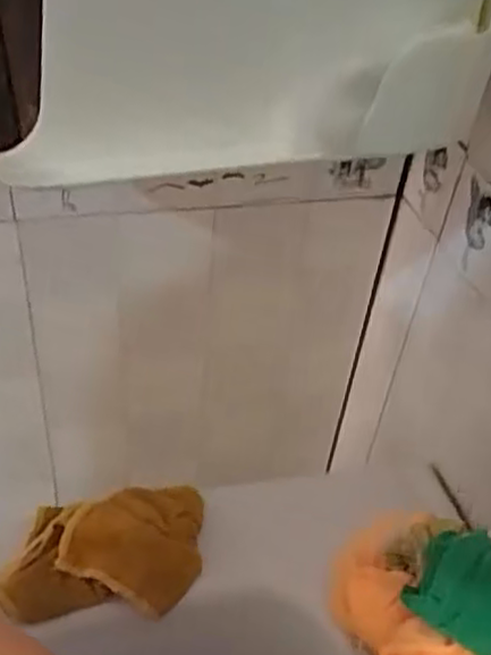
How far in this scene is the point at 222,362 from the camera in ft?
2.25

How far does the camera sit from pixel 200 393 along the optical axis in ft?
2.33

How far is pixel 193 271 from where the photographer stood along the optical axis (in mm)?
631

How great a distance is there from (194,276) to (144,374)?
0.366ft

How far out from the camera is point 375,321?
0.69 meters

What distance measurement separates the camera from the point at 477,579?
406mm

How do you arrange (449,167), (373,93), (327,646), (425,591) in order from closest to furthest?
1. (373,93)
2. (425,591)
3. (327,646)
4. (449,167)

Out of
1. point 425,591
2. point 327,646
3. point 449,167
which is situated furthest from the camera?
point 449,167

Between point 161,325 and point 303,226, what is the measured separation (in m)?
0.14

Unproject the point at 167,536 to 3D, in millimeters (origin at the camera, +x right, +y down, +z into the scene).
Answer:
(-54, 144, 519)

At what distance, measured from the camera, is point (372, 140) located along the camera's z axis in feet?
1.30

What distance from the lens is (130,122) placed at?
384 millimetres

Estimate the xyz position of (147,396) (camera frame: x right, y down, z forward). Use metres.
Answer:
(-0.090, 0.065, 0.706)

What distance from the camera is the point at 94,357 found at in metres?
0.67

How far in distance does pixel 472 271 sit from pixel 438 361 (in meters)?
0.09

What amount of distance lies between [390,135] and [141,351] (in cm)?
34.1

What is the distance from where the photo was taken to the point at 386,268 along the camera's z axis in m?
0.68

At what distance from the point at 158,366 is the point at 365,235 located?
0.689 ft

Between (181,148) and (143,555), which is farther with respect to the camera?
(143,555)

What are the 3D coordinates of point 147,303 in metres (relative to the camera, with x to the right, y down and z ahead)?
(-0.080, -0.018, 0.638)

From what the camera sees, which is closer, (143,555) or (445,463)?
(143,555)

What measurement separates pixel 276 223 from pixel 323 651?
12.68 inches
